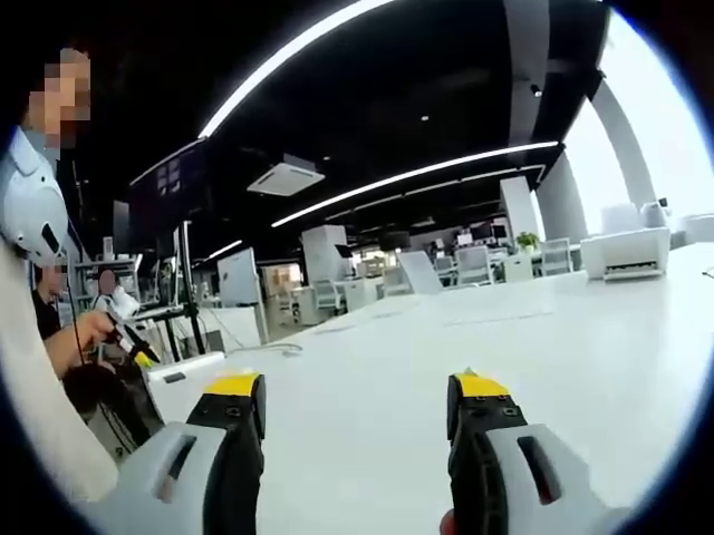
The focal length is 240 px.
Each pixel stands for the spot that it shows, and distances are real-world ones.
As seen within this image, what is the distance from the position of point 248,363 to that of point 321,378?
0.210m

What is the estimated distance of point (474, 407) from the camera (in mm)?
72

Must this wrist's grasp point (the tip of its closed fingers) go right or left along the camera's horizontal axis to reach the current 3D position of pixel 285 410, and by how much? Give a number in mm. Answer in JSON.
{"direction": "left", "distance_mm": 104}

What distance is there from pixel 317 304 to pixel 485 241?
4.036 meters

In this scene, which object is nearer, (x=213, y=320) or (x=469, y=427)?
(x=469, y=427)

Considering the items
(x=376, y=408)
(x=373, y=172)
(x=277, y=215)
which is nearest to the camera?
(x=376, y=408)

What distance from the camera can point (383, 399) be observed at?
0.874 feet

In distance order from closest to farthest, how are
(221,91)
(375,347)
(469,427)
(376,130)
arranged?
(469,427), (375,347), (221,91), (376,130)

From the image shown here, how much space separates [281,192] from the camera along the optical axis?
3.704 metres

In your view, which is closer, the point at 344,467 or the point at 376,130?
the point at 344,467

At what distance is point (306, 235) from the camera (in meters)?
5.021

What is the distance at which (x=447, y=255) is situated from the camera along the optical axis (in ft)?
16.806

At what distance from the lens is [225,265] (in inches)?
106.07

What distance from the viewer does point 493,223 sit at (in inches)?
193.16

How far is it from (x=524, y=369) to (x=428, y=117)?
2.954 meters

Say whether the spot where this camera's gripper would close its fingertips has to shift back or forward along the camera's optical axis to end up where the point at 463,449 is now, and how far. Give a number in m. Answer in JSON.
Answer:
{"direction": "back", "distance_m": 0.071}

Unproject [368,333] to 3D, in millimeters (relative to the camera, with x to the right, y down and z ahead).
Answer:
(34, 170, 617)

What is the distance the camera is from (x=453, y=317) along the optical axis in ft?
2.002

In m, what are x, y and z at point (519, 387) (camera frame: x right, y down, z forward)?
(0.194, 0.139, 0.204)

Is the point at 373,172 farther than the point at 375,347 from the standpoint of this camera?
Yes

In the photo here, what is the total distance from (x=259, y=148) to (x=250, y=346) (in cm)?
245.5

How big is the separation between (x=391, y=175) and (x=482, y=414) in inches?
173.63

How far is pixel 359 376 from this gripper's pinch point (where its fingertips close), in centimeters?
25.1

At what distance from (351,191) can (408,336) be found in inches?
163.44

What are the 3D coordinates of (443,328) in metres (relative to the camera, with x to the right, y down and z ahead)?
(0.214, 0.141, 0.537)

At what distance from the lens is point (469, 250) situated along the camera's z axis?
286.1cm

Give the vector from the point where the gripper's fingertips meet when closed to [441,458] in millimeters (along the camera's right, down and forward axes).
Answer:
(59, 100, 11)
